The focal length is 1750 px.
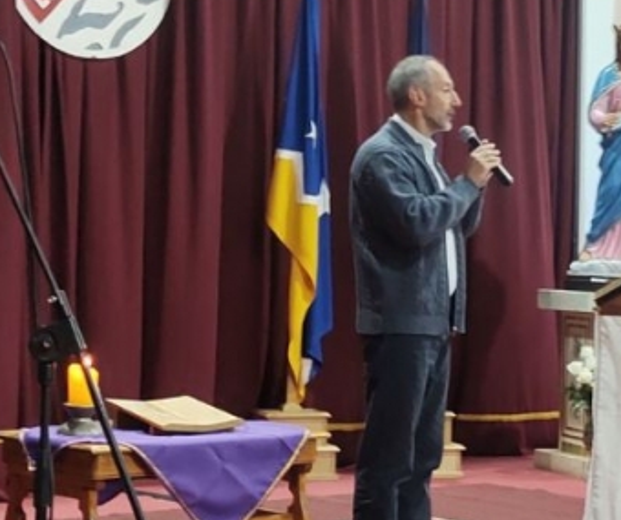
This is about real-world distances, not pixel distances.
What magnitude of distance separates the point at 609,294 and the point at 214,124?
2725 mm

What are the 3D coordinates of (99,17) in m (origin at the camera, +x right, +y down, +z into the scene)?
(-0.81, -0.93, 6.72)

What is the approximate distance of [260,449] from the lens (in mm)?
3553

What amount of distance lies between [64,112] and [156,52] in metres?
0.52

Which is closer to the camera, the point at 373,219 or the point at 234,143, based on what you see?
the point at 373,219

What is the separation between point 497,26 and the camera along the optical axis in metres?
8.23

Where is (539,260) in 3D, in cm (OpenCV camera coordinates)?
(108, 0, 819)

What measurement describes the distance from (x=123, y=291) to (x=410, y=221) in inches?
115

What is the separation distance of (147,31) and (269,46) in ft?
2.11

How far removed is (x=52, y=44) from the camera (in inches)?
259

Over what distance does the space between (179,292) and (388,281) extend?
9.61ft

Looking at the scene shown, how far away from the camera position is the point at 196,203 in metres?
6.98

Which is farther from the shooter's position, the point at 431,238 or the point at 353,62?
the point at 353,62

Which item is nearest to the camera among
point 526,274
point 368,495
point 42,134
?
point 368,495

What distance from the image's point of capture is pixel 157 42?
6956 mm

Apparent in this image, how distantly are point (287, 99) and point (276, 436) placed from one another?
3798 millimetres

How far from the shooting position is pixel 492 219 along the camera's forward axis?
8096 millimetres

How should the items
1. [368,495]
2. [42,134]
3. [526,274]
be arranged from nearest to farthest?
[368,495], [42,134], [526,274]

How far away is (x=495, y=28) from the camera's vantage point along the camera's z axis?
27.0ft

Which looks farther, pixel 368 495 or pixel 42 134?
pixel 42 134

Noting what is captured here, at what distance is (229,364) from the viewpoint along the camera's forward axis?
7.25 m

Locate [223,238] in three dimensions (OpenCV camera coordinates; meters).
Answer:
(-0.36, -0.09, 7.23)

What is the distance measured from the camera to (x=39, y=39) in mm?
6556
